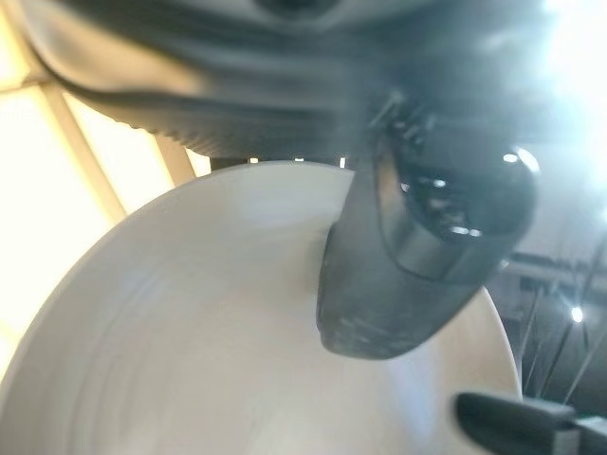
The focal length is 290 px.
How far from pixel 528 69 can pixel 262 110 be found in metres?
0.08

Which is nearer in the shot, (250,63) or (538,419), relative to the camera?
(250,63)

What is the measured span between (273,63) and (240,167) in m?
0.02

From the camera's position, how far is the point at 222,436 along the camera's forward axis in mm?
104

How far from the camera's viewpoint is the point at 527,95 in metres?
0.09

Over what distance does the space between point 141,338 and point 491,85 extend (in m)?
0.12

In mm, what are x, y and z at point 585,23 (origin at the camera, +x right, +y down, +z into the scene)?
(130, -104, 134)

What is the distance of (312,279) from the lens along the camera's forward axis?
89 mm

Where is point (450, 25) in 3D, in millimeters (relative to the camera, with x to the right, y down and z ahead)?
(28, -45, 60)

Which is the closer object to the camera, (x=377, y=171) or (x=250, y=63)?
(x=250, y=63)

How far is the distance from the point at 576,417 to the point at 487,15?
0.12 meters

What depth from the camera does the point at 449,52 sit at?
6.7 cm

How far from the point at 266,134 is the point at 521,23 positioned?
0.233 ft

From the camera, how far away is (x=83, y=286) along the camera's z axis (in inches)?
2.82

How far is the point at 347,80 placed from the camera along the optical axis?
66mm

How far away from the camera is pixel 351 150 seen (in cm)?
7.4

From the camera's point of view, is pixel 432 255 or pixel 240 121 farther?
pixel 432 255

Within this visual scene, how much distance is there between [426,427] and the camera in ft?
0.38

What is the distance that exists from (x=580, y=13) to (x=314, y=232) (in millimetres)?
168

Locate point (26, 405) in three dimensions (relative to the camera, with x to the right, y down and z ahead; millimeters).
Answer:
(-68, 39, 66)

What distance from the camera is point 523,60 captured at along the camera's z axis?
0.08 m
